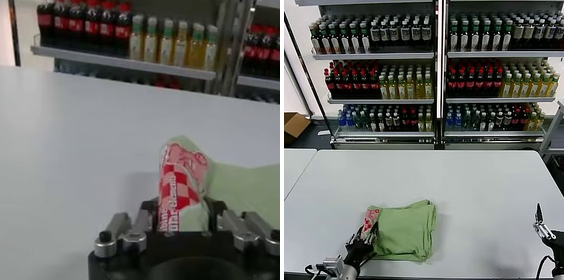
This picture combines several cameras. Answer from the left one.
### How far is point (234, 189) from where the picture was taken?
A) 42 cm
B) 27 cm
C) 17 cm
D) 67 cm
B

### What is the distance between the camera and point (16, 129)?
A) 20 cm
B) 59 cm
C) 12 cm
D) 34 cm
D

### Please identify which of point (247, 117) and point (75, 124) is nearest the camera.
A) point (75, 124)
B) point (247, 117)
A

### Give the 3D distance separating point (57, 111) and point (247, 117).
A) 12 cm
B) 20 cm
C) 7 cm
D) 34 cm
D

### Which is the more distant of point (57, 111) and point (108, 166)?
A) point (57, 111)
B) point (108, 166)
A

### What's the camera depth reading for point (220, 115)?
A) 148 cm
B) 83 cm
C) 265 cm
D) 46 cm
D

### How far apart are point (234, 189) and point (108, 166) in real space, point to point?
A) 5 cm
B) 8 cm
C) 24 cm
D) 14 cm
D

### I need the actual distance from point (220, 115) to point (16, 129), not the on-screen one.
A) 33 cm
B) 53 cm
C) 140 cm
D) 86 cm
A

